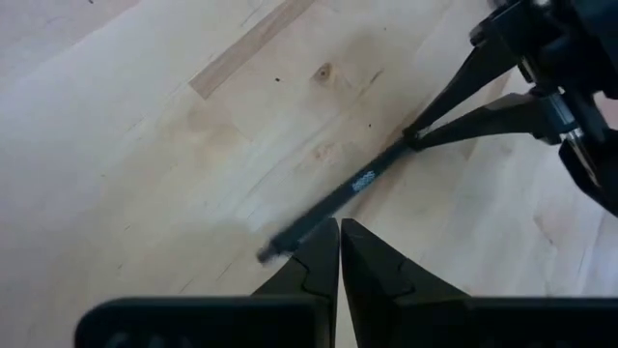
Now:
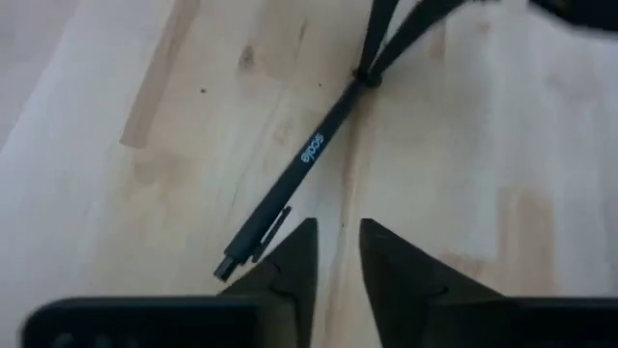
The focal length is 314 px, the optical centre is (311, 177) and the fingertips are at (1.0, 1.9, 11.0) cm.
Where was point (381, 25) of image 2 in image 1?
[441, 109]
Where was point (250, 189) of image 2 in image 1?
[275, 183]
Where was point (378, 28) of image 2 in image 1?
[438, 109]
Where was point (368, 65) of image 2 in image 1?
[417, 131]
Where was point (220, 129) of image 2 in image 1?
[275, 119]
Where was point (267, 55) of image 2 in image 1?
[341, 80]
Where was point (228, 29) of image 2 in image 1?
[320, 41]
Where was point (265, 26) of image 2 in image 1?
[349, 55]
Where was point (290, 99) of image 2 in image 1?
[341, 124]
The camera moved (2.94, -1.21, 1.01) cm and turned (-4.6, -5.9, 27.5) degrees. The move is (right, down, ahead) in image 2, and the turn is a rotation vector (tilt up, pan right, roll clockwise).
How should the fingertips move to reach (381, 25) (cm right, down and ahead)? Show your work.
Match in image 1: (441, 109)
Lens distortion: small
Without the rotation = (441, 109) rotated by (4.6, 5.9, -27.5) degrees = (427, 15)
Parallax in x = 427 - 381 = 46 px
Pixels from centre = 427 - 311 = 116 px
Depth = (focal length * move right - pixels from centre * move ahead) / parallax = (314 * 2.94 - 116 * 1.01) / 46 = (923.16 - 117.16) / 46 = 806 / 46 = 17.5 cm
Right of the camera = (x - centre x) * depth / focal length = (381 - 311) * 17.5 / 314 = 3.9 cm
Down from the camera = (y - centre y) * depth / focal length = (25 - 177) * 17.5 / 314 = -8.5 cm
From the fingertips = (right, down, depth) - fingertips = (3.9, -8.5, 17.5) - (1.0, 1.9, 11.0) = (2.9, -10.4, 6.5) cm
Between the fingers? no
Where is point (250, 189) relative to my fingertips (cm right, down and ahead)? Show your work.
Match in image 1: (275, 183)
Lens distortion: small
Without the rotation = (275, 183) rotated by (4.6, 5.9, -27.5) degrees = (307, 167)
Parallax in x = 307 - 250 = 57 px
Pixels from centre = 307 - 311 = -4 px
Depth = (focal length * move right - pixels from centre * move ahead) / parallax = (314 * 2.94 - (-4) * 1.01) / 57 = (923.16 - (-4.04)) / 57 = 927.2 / 57 = 16.3 cm
Right of the camera = (x - centre x) * depth / focal length = (250 - 311) * 16.3 / 314 = -3.2 cm
Down from the camera = (y - centre y) * depth / focal length = (189 - 177) * 16.3 / 314 = 0.6 cm
From the fingertips = (right, down, depth) - fingertips = (-3.2, 0.6, 16.3) - (1.0, 1.9, 11.0) = (-4.2, -1.3, 5.3) cm
Between the fingers? no
